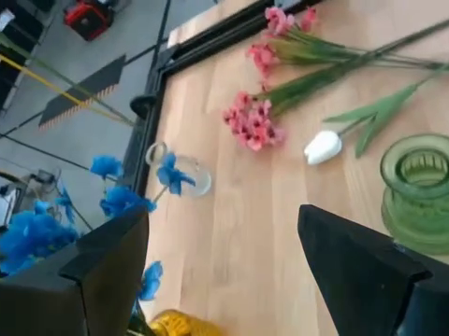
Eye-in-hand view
Prompt: To slide the green vase at (425,162) toward the yellow vase at (181,321), which way should I push it, right or left, from the camera's view?
Response: left

Prompt: If this photo were mirrored horizontally, on which side of the green vase at (425,162) would the gripper appear, left or right?
Response: right

Prompt: If this photo were rotated 360 degrees, which side would the white tulip bud at (325,146) be on, left or right?
Response: right

Prompt: Would lifting the white tulip bud at (325,146) straight up in the picture leave it on the left side of the image?
Response: no

Prompt: With scissors working down from the picture's top, which of the white tulip bud at (325,146) or the yellow vase at (181,321) do they reach first?
Response: the white tulip bud

